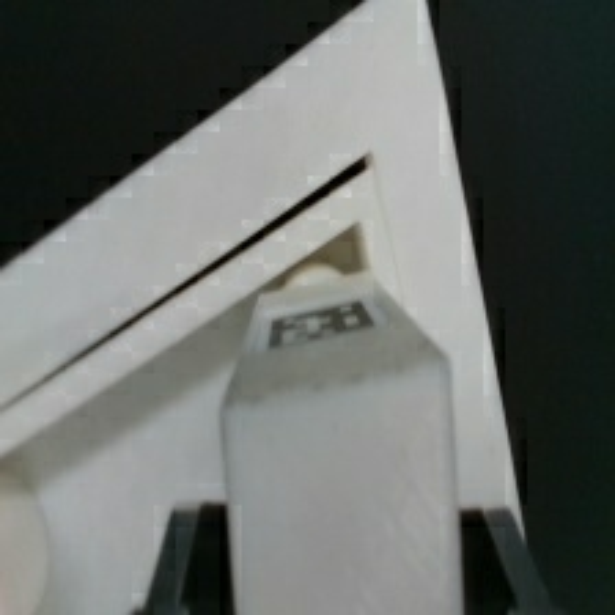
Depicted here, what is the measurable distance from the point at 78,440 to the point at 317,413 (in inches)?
4.68

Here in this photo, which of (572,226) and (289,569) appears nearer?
(289,569)

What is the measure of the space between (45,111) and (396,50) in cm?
11.1

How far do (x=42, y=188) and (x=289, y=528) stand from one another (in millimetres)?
121

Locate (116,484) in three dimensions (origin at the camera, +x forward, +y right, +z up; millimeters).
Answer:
(152, -68, -36)

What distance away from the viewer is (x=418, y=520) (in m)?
0.066

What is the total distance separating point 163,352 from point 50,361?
0.111 feet

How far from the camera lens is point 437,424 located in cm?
6.6

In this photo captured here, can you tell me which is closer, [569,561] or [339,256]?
[339,256]

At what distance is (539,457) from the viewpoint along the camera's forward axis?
152 millimetres

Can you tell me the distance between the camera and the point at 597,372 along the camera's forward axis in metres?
0.148

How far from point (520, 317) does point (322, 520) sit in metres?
0.106

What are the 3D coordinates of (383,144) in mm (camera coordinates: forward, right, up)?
(112, 18, 23)

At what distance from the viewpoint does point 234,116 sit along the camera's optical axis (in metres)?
0.111

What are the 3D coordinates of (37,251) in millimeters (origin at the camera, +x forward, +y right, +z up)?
(117, -74, 8)

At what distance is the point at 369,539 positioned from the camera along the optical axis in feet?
0.217

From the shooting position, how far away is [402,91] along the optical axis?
0.110m

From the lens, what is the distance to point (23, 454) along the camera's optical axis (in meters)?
0.149

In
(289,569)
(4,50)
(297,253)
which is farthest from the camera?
(4,50)

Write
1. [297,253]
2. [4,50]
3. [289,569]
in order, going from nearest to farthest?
[289,569], [297,253], [4,50]

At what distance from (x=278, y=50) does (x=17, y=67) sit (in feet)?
0.273

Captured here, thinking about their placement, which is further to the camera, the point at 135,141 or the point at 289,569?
the point at 135,141

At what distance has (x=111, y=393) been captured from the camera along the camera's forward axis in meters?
0.148
